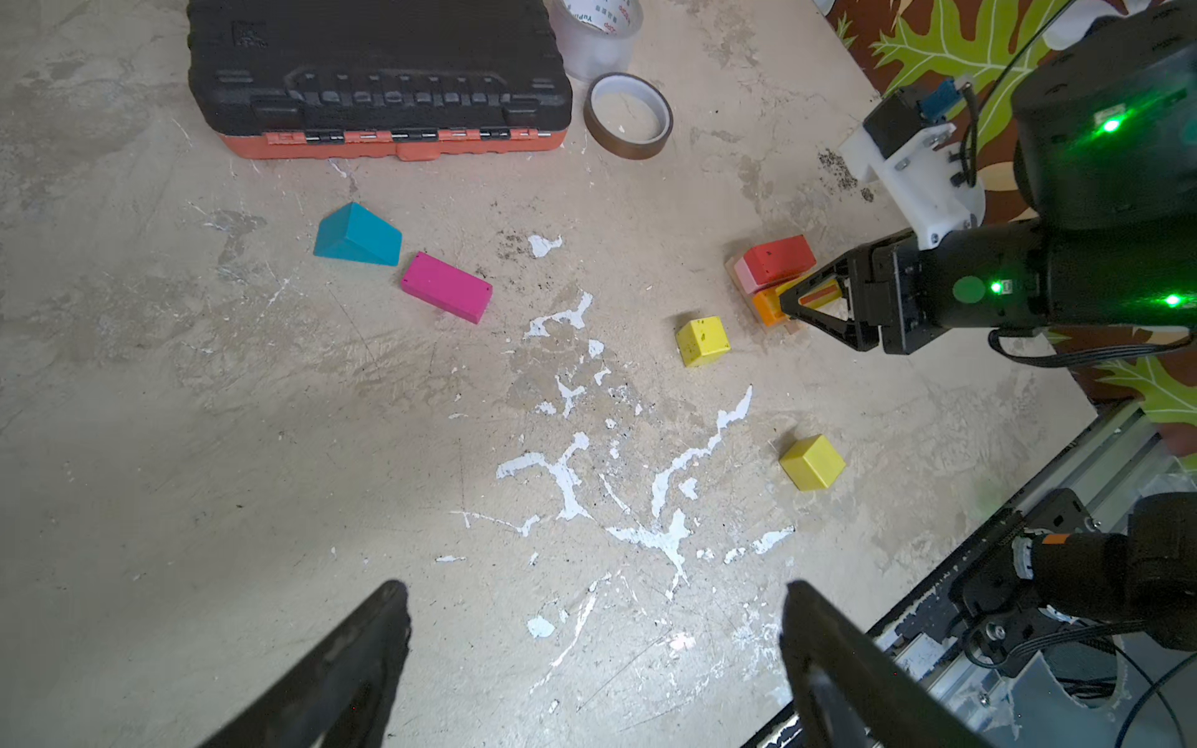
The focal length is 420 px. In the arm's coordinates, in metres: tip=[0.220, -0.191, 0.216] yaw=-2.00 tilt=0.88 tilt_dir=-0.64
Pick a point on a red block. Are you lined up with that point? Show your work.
Red block: pixel (779, 260)
Where the gripper would land if it went straight down: (514, 574)
Gap right in the picture: about 0.210 m
Gap up in the picture: about 0.234 m
Picture right, in the arm's axes = (cos(yaw), sin(yaw)) = (cos(-2.00), sin(-2.00)) = (-0.416, -0.909)
Picture up, in the arm's axes = (-sin(yaw), cos(yaw)) = (0.909, -0.416)
Move = gap right * picture right + gap up * picture up = 0.210 * (-0.416, -0.909) + 0.234 * (0.909, -0.416) = (0.125, -0.288) m
Target = tip + move = (0.220, -0.191) + (0.125, -0.288) = (0.345, -0.479) m
Length of the move = sqrt(0.125^2 + (-0.288)^2) = 0.314 m
Lined up (within 0.02 m)? 0.314 >= 0.02, so no
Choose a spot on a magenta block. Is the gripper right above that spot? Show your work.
Magenta block: pixel (438, 284)
Where the gripper would land if it went straight down: (514, 574)
Gap right in the picture: about -0.071 m
Gap up in the picture: about 0.187 m
Picture right, in the arm's axes = (cos(yaw), sin(yaw)) = (cos(-2.00), sin(-2.00)) = (-0.416, -0.909)
Picture up, in the arm's axes = (-sin(yaw), cos(yaw)) = (0.909, -0.416)
Move = gap right * picture right + gap up * picture up = -0.071 * (-0.416, -0.909) + 0.187 * (0.909, -0.416) = (0.200, -0.013) m
Target = tip + move = (0.220, -0.191) + (0.200, -0.013) = (0.420, -0.204) m
Length of the move = sqrt(0.200^2 + (-0.013)^2) = 0.200 m
Lined up (within 0.02 m)? 0.200 >= 0.02, so no
